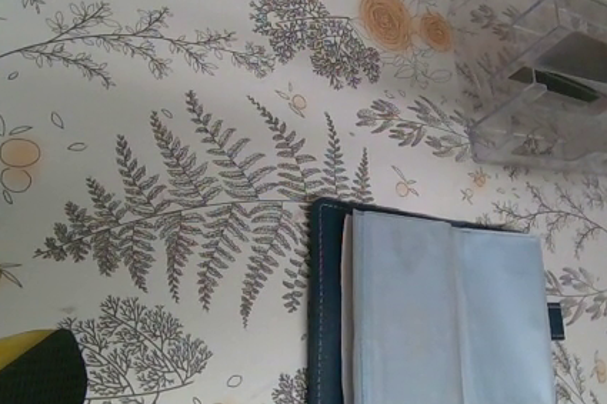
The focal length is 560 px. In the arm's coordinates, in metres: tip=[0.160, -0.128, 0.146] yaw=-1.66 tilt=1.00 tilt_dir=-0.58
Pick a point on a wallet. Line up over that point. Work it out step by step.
Wallet: pixel (357, 403)
Spot straight below the gripper: (123, 364)
Error right in the image ~ 0.093 m
Error up in the image ~ -0.016 m
Image right, in the arm's axes = (cos(yaw), sin(yaw)) = (cos(-1.66), sin(-1.66)) = (-0.089, -0.996)
Image up, in the arm's axes = (-sin(yaw), cos(yaw)) = (0.996, -0.089)
Move = error right * image right + error up * image up = 0.093 * (-0.089, -0.996) + (-0.016) * (0.996, -0.089) = (-0.024, -0.091) m
New position = tip + move = (0.160, -0.128) + (-0.024, -0.091) = (0.136, -0.219) m
Length of the move = sqrt((-0.024)**2 + (-0.091)**2) = 0.094 m
Already lined up (within 0.02 m)? 0.094 >= 0.02, so no
